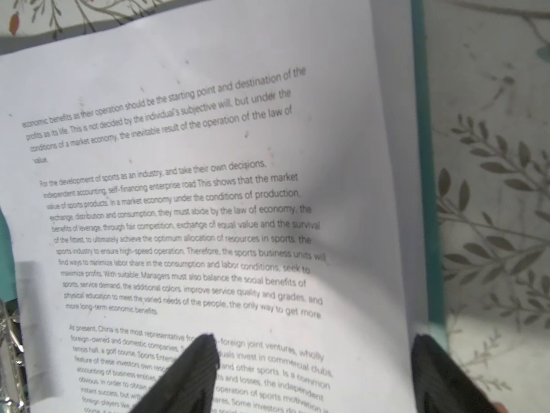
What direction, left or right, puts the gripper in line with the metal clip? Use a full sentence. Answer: Aligning the TCP with the metal clip requires a shift to the left.
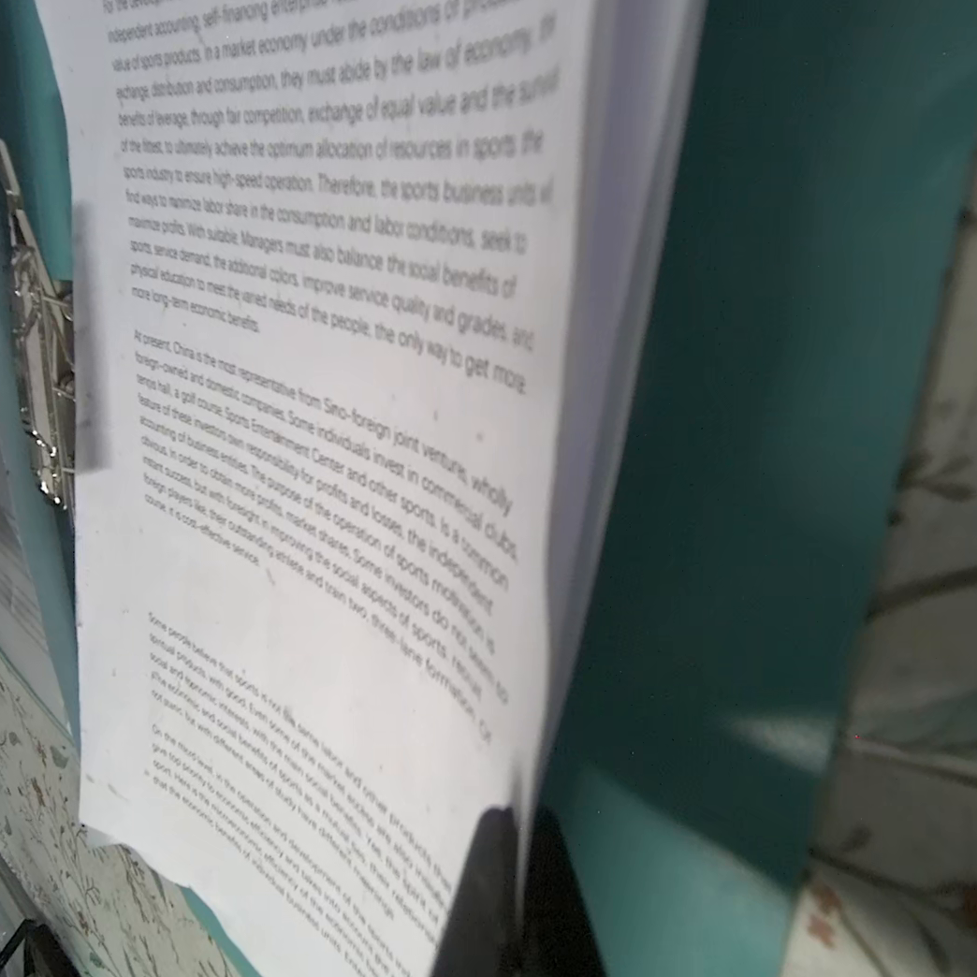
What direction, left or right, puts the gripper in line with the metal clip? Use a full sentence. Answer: Aligning the TCP with the metal clip requires a shift to the left.
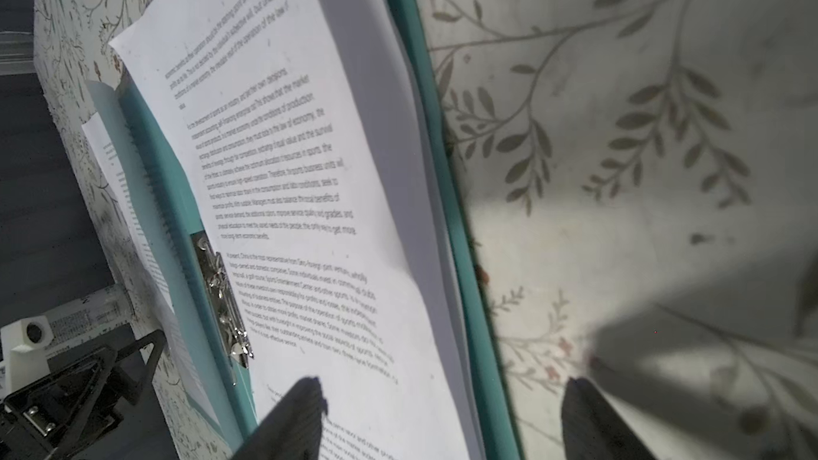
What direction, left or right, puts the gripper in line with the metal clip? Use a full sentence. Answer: Aligning the TCP with the metal clip requires a shift to the left.
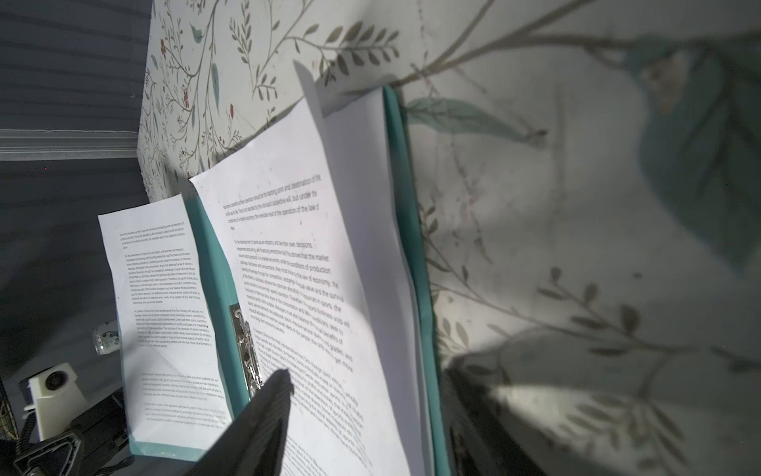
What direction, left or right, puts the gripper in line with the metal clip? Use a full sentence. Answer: Aligning the TCP with the metal clip requires a shift to the left.
